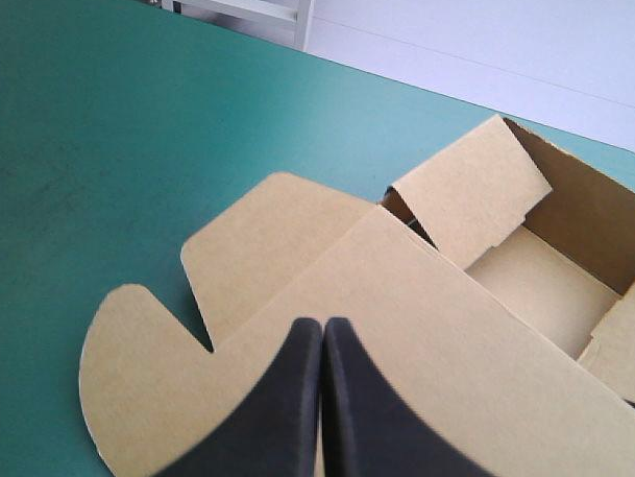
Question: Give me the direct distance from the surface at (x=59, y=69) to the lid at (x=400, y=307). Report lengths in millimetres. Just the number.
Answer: 504

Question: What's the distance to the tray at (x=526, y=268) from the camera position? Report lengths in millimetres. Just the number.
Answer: 545

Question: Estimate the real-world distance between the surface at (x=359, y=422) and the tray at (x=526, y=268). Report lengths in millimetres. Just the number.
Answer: 513

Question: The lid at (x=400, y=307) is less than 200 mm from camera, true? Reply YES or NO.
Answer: NO

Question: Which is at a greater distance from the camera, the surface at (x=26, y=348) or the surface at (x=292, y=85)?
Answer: surface at (x=292, y=85)

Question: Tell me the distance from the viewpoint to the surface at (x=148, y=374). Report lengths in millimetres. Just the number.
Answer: 384

